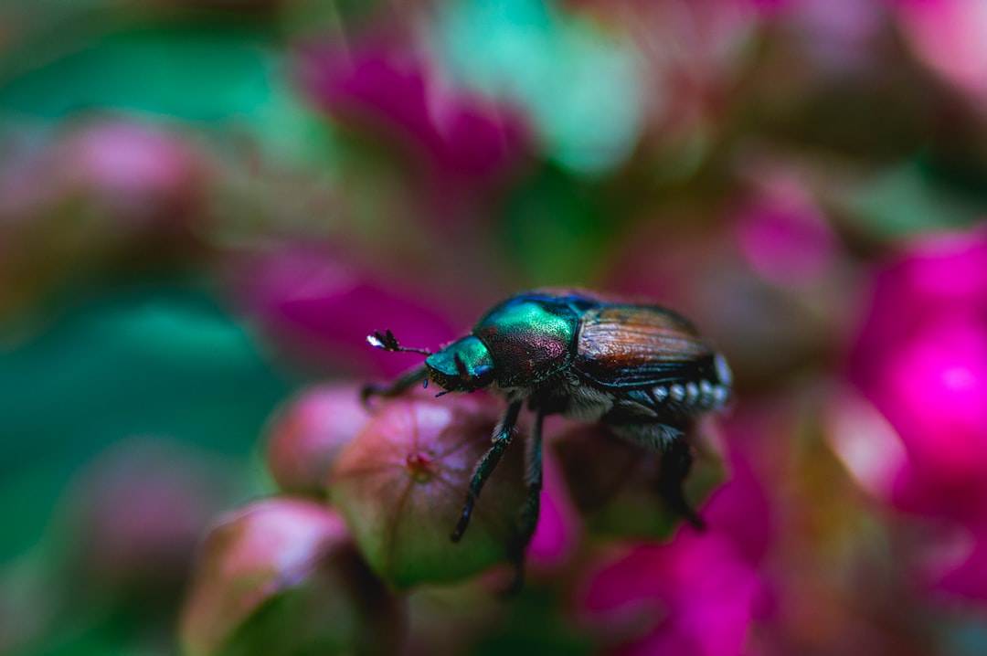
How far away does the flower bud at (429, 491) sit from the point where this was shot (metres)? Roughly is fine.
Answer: About 0.06 m
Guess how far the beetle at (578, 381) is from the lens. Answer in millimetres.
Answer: About 67 mm
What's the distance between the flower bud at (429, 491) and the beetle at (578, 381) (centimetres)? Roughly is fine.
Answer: About 1 cm
